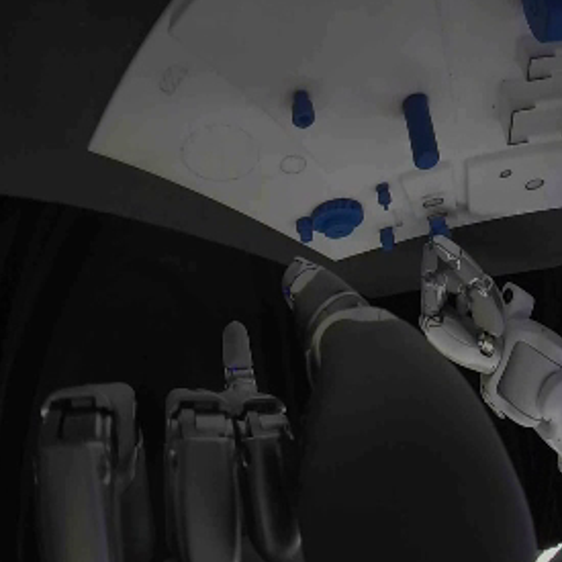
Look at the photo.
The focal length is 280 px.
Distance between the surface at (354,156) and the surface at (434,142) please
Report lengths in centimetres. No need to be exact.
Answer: around 7 centimetres
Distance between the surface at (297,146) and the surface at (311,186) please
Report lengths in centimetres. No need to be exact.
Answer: around 6 centimetres
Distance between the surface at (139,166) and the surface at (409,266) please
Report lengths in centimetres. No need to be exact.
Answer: around 52 centimetres
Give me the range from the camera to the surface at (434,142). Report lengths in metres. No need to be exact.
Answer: around 0.15 metres
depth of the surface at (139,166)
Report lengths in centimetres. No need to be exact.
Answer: around 21 centimetres
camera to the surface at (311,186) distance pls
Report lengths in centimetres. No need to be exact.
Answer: around 28 centimetres
